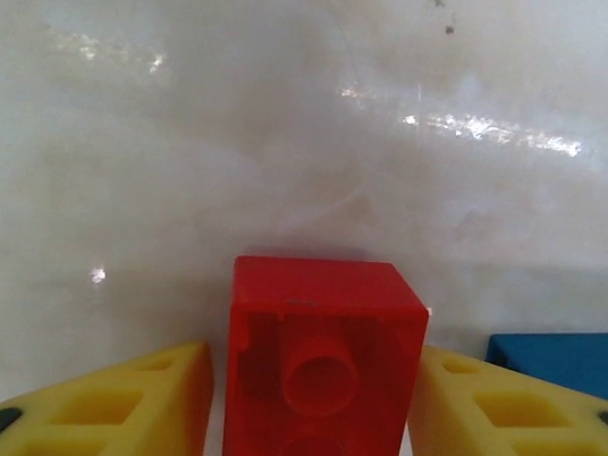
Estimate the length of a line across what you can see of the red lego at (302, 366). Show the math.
True size ≈ 3.1 cm
Opposite edges: (228, 363), (416, 372)
Size in pixels = √((416 − 228)² + (372 − 363)²) = 188 px
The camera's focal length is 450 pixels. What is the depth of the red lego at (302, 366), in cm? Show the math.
Depth = focal length × true size / size in pixels = 450 × 3.1 / 188 = 7.4 cm
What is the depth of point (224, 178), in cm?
8.5
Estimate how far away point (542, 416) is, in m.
0.066
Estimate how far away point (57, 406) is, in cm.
6.5
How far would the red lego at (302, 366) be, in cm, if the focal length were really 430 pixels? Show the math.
Depth = focal length × true size / size in pixels = 430 × 3.1 / 188 = 7.1 cm
